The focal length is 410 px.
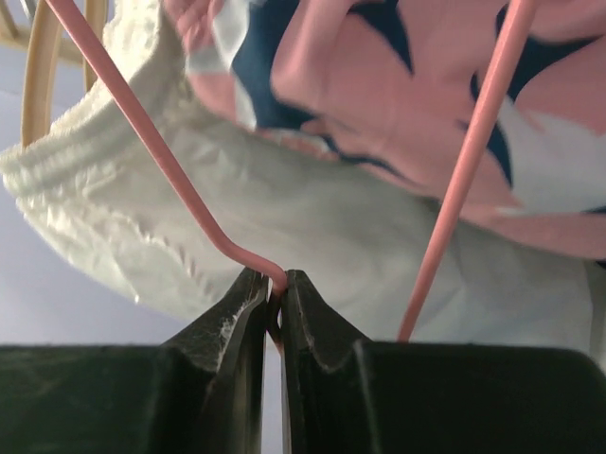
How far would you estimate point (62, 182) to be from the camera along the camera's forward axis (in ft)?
0.795

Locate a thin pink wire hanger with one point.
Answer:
(158, 151)

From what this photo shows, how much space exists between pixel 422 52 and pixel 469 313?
0.706 ft

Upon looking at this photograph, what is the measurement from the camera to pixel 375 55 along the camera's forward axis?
170mm

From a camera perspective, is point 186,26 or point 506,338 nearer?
point 186,26

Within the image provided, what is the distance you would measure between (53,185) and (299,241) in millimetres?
160

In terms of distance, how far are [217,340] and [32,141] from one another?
9.56 inches

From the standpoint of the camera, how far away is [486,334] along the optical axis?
0.343 m

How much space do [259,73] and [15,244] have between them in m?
0.742

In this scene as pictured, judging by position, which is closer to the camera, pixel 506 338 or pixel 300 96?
pixel 300 96

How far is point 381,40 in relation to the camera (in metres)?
0.171

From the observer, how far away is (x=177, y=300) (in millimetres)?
259

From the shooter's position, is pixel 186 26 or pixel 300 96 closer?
pixel 300 96

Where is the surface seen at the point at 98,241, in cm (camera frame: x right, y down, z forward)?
(-12.8, 0.9, 24.9)

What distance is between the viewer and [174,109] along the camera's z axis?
0.821 ft

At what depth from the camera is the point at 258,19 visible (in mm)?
162

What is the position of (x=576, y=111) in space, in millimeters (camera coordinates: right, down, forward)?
(122, -52, 187)

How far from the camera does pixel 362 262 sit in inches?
11.28
